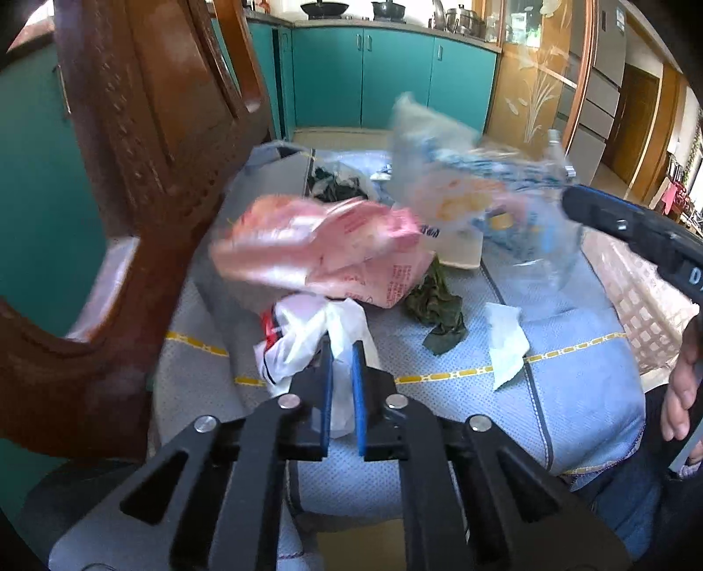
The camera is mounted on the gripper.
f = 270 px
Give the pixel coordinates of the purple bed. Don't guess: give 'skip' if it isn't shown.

skip

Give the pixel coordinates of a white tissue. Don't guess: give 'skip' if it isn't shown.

(505, 347)

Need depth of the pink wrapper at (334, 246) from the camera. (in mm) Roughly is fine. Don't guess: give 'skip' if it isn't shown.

Around 137 millimetres.

